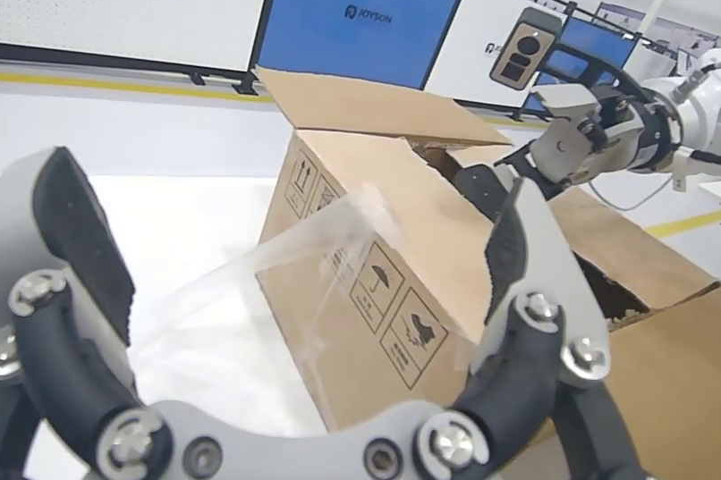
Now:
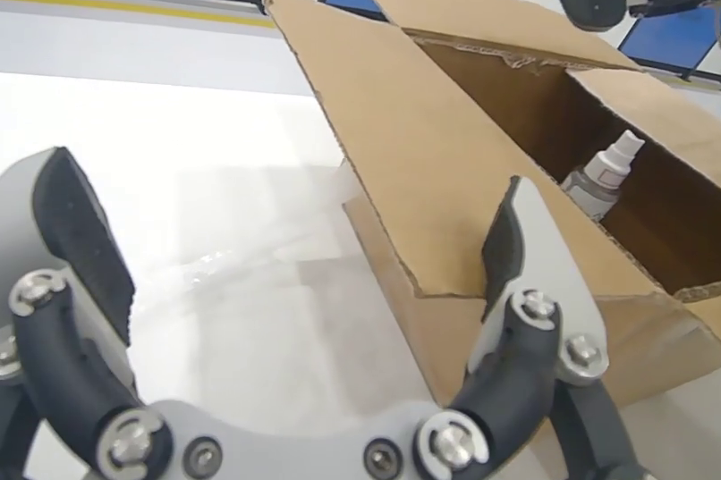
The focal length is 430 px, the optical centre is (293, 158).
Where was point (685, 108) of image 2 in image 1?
hidden
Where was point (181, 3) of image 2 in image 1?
[112, 74]
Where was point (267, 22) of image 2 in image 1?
[200, 91]
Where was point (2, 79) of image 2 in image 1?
out of view
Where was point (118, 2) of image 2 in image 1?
[47, 75]
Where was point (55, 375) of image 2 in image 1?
on the gripper
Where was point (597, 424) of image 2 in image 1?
on the gripper
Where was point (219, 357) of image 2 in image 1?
hidden
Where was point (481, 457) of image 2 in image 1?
on the gripper
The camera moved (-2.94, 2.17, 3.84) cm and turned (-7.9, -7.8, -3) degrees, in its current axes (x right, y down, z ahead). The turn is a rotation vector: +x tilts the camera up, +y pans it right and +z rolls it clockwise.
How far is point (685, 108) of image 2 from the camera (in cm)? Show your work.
Match in image 1: hidden, so can't triangulate
Depth ≈ 36.9 cm
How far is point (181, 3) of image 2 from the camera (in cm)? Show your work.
Match in image 1: (112, 74)
Lens distortion: small
Corrected for the turn = (112, 74) rotated by (7.9, 7.8, 3) degrees = (178, 8)
Parallax in y = 8 - 3 = 5 px, too small to triangulate
Depth ≈ 233.1 cm
